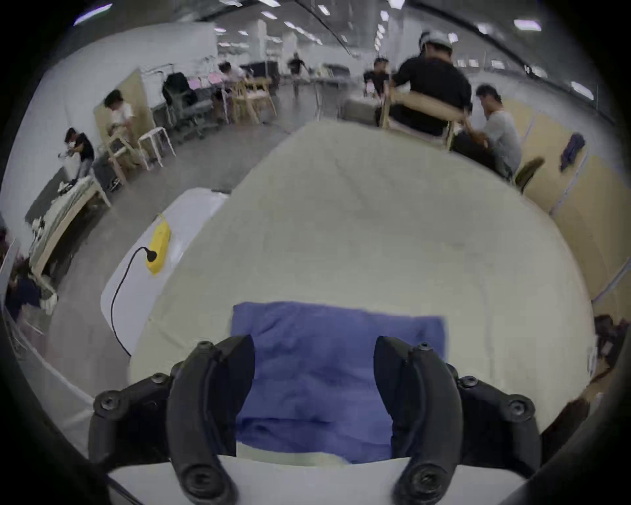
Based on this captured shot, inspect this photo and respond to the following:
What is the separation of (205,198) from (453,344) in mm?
838

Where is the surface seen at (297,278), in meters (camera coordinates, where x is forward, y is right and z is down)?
(0.281, -0.028, 0.038)

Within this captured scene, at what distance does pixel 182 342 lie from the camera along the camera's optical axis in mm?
203

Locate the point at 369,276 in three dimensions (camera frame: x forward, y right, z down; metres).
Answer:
(0.289, 0.086, 0.037)

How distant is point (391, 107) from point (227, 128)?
238.5cm

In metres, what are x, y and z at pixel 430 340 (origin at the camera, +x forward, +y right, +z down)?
(0.195, 0.147, 0.112)

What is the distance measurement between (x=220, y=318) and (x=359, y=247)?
0.252m

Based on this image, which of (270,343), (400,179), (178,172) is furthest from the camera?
(178,172)

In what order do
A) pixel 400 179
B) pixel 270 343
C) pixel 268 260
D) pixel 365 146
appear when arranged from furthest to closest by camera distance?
pixel 365 146, pixel 400 179, pixel 268 260, pixel 270 343

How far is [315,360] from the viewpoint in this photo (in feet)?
0.634

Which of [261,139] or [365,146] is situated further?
[261,139]

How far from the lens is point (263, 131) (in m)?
2.011

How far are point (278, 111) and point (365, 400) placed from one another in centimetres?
392.4

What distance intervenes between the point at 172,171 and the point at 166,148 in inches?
33.23

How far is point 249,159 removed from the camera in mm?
1512

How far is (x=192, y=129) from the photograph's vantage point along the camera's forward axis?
2135mm

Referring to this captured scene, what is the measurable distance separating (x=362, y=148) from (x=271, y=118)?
2718mm

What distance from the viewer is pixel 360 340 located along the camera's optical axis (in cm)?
20.6

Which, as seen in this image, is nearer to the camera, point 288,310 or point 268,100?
point 288,310

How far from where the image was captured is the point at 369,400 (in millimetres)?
166

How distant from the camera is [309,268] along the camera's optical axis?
29.2 cm

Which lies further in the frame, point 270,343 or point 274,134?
point 274,134

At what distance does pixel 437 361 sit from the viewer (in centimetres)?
6.3
